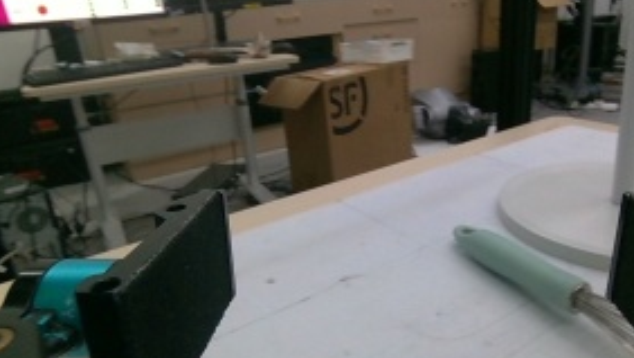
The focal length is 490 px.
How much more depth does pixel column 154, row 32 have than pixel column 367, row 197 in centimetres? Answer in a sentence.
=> Pixel column 154, row 32 is 196 centimeters farther back.
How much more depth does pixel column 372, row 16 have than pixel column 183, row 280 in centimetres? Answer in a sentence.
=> Pixel column 372, row 16 is 292 centimeters farther back.
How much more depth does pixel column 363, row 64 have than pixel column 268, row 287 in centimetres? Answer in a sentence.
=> Pixel column 363, row 64 is 176 centimeters farther back.
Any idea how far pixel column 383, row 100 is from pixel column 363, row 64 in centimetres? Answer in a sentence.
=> That's roughly 18 centimeters.
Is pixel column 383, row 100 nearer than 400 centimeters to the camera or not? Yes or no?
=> Yes.
